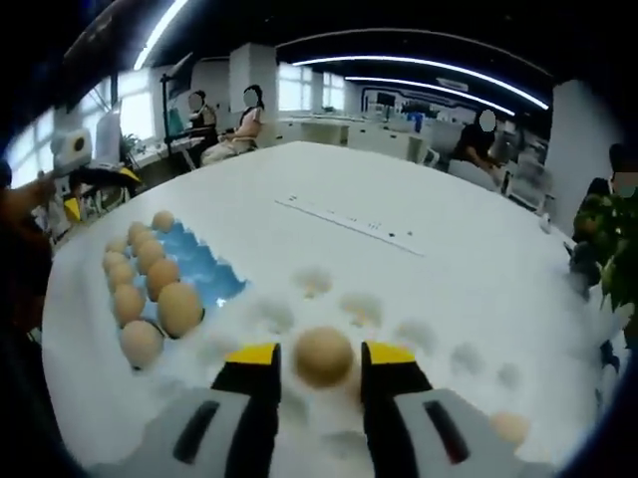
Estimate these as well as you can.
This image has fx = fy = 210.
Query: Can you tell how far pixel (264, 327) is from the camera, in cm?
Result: 14.5
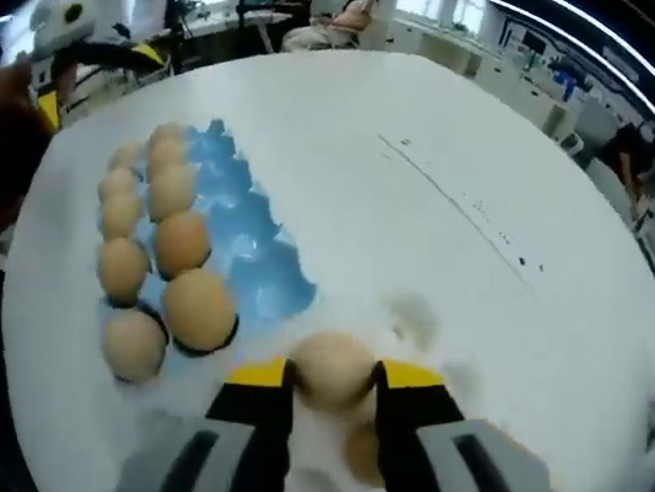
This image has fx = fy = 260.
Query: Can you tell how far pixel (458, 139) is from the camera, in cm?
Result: 33.7
